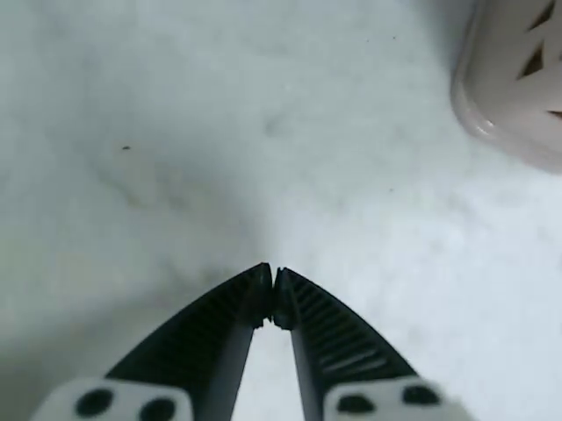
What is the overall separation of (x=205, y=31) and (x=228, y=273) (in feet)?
0.33

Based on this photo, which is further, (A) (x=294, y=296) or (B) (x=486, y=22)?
(B) (x=486, y=22)

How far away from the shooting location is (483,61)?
0.563 feet

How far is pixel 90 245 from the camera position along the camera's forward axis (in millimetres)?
154

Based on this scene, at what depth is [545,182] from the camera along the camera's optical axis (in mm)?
193

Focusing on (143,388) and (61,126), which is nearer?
(143,388)

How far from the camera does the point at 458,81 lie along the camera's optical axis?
0.592ft

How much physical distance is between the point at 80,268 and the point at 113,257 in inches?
0.50

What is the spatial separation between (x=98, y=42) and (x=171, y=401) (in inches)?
5.37

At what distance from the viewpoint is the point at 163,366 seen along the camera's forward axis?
0.286ft

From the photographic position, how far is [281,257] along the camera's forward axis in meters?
0.17

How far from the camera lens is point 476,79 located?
17.5 cm

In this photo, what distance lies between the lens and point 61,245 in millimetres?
152

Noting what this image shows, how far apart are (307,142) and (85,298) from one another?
0.355ft

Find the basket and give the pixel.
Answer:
[518,88]

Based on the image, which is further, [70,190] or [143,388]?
[70,190]

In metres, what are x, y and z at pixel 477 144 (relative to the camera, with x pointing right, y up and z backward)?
(0.093, 0.028, -0.186)

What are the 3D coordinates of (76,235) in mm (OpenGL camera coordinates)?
(-76, -11, -153)
